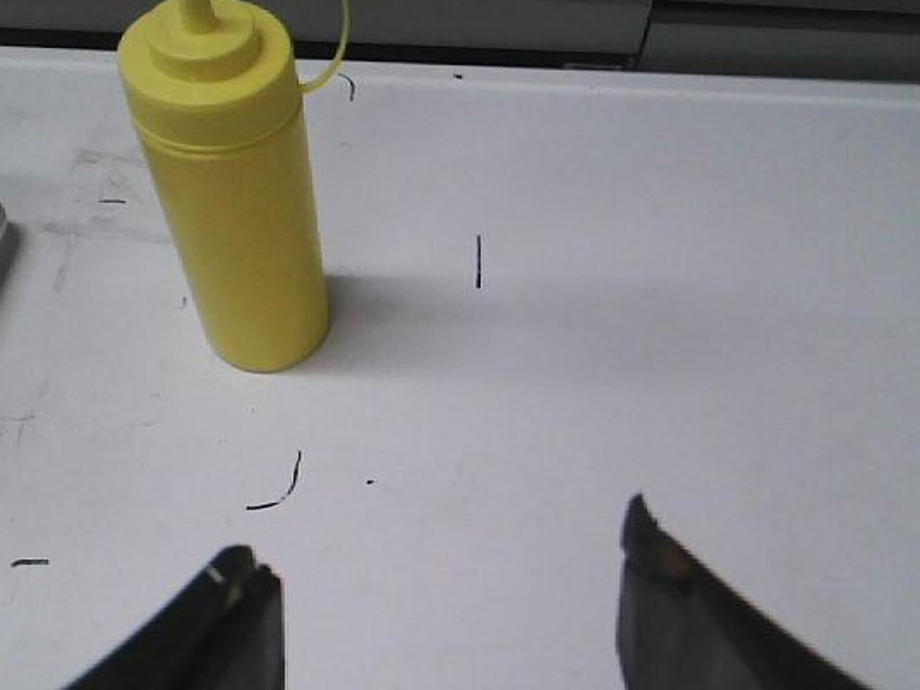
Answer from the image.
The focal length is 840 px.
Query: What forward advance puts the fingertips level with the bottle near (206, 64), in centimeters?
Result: 20.1
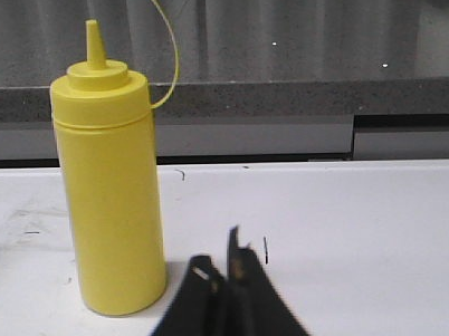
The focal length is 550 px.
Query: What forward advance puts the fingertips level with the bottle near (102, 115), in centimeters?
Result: 21.3
